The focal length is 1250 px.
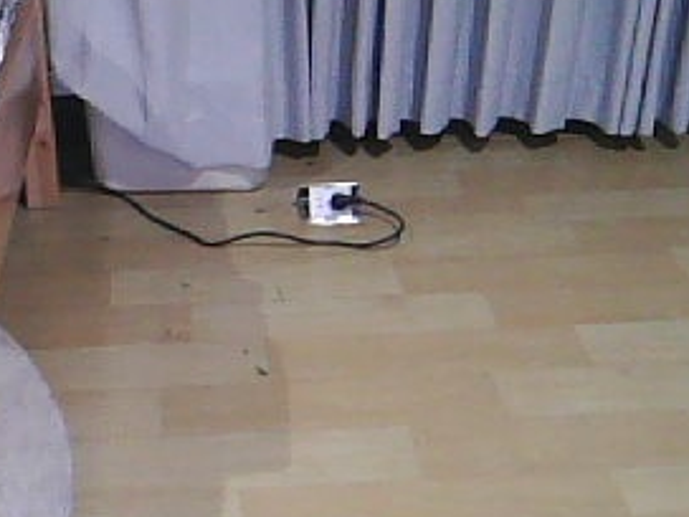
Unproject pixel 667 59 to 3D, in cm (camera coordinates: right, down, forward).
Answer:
(64.9, -39.9, 260.2)

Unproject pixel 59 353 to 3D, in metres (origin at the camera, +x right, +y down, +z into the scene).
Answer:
(-0.435, 0.146, 1.892)

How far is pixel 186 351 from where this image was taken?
1.914 m

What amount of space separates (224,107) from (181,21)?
6.91 inches

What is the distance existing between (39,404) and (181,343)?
26.7 centimetres

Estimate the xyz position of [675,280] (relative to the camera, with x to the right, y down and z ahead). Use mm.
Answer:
(559, 39, 2170)

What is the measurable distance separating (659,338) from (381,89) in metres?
0.822

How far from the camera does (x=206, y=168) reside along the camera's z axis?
239.4 centimetres

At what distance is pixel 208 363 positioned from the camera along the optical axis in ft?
6.189

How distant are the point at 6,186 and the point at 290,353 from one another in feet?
1.620

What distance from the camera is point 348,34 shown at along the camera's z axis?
8.245 feet

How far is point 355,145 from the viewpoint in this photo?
8.705 ft

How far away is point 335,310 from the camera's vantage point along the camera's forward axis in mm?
2044

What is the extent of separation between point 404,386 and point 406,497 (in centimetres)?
25.9

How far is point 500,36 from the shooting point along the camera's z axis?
254.0cm

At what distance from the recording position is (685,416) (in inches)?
71.02

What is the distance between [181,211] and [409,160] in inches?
20.18

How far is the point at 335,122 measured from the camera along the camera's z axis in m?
2.673
